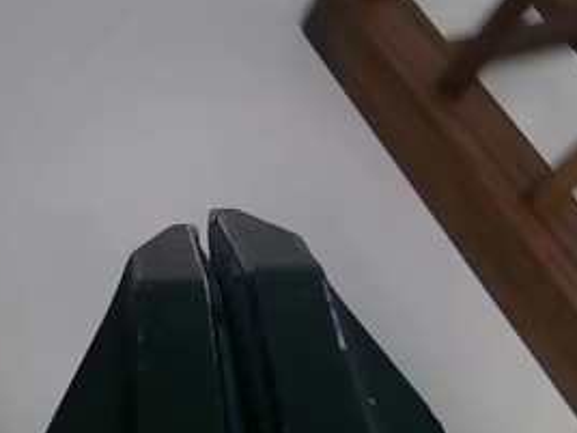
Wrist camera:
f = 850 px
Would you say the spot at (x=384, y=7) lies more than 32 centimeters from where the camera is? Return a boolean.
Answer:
false
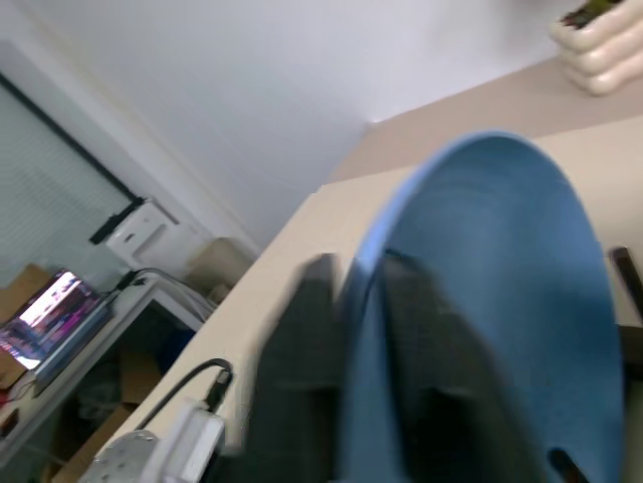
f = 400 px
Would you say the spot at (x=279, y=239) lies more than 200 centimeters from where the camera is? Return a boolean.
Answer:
false
